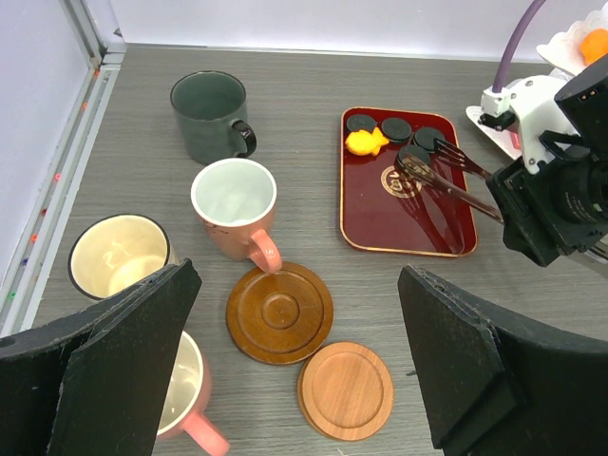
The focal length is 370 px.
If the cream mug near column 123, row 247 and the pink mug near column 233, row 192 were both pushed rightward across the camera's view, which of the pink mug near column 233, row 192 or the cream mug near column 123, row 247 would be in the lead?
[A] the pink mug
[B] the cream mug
[A]
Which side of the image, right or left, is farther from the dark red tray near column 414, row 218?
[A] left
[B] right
[A]
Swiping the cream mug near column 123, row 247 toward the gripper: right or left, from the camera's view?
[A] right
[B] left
[A]
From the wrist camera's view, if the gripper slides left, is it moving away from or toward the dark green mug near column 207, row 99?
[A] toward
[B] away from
[A]
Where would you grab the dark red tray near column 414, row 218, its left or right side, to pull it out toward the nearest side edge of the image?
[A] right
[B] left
[A]
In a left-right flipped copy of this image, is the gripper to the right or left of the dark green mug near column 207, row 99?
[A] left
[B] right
[A]
